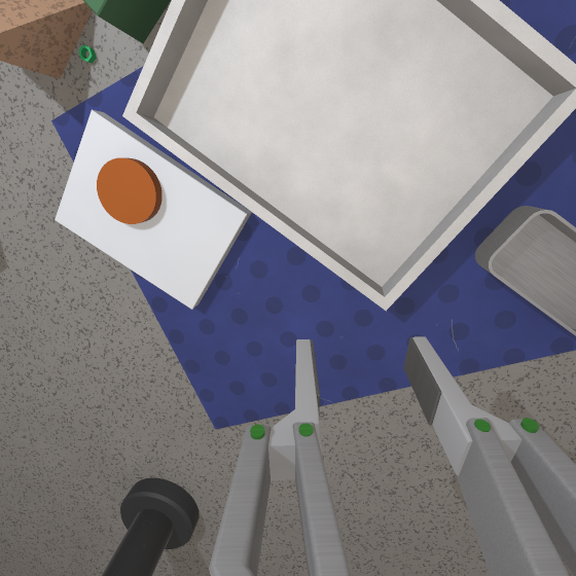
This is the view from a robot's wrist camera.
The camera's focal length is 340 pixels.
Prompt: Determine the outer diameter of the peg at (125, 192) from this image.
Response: about 4.9 centimeters

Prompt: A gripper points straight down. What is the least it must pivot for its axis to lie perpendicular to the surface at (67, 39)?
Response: about 90°

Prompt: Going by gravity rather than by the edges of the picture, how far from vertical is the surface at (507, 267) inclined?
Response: about 90°

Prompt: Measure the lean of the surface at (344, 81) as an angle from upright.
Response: about 90°

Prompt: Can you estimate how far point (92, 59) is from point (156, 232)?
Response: about 13.4 centimeters

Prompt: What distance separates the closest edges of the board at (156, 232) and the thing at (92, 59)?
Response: about 3.4 centimeters

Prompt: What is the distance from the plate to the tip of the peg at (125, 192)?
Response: about 0.9 centimeters

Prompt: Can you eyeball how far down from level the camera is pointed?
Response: about 69°

